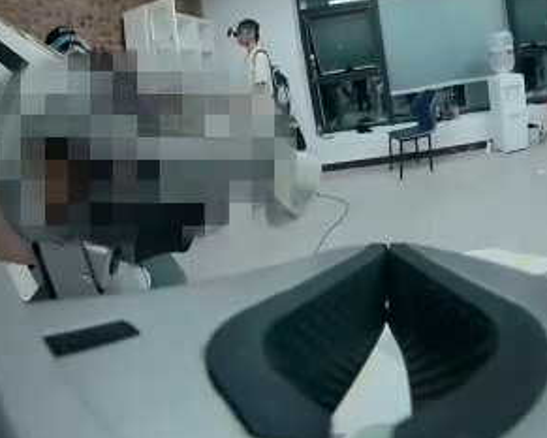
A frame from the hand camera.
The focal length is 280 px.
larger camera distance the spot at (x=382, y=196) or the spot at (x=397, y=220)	spot at (x=382, y=196)
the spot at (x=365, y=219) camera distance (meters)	2.19
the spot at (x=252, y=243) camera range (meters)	2.39
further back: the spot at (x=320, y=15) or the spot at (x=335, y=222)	spot at (x=320, y=15)
